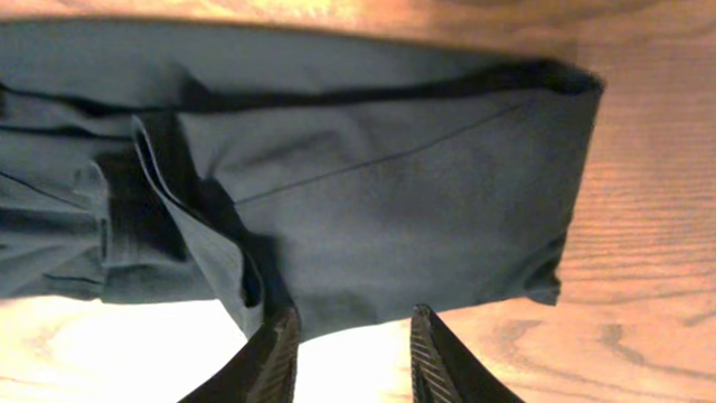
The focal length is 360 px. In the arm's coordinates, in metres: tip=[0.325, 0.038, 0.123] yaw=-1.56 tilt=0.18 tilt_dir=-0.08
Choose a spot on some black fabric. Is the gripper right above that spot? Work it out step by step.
Black fabric: at (260, 168)
Spot straight below the gripper: (352, 213)
Offset right in the picture: about -0.052 m
Offset up in the picture: about 0.025 m
Picture right, in the arm's axes = (cos(yaw), sin(yaw)) = (cos(-1.56), sin(-1.56)) = (0.011, -1.000)
Picture up, in the arm's axes = (-sin(yaw), cos(yaw)) = (1.000, 0.011)
Move = offset right * picture right + offset up * picture up = -0.052 * (0.011, -1.000) + 0.025 * (1.000, 0.011) = (0.024, 0.052) m
Goal = tip + move = (0.325, 0.038) + (0.024, 0.052) = (0.349, 0.090) m
Length of the move = sqrt(0.024^2 + 0.052^2) = 0.057 m
Lined up (within 0.02 m)? 0.057 >= 0.02, so no
